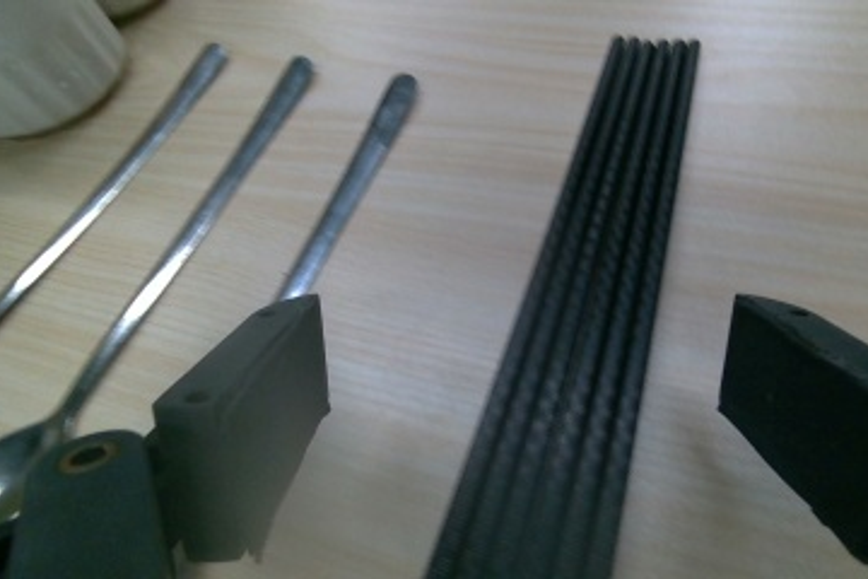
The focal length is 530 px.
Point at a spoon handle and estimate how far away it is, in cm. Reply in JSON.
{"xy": [295, 80], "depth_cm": 18.5}
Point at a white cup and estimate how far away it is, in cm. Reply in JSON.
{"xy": [47, 49], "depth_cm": 16.9}
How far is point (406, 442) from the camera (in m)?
0.12
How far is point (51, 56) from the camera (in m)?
0.17
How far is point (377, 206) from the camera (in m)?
0.15
